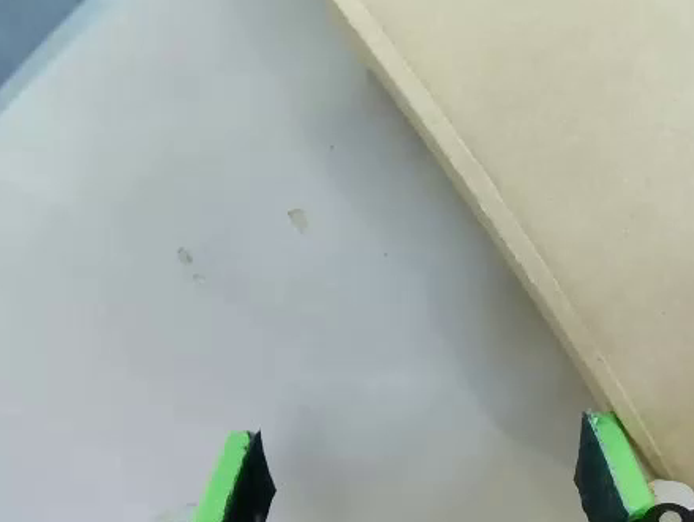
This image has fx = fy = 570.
<question>Say the depth of the spot at [452, 402].</question>
<answer>The depth is 0.231 meters.</answer>
<question>Give the depth of the spot at [226, 171] relative to the camera.</question>
<answer>Its depth is about 0.269 meters.</answer>
<question>Figure out whether the spot at [451, 146] or the spot at [416, 147] is nearer the camera.</question>
<answer>Should be the spot at [451, 146].</answer>
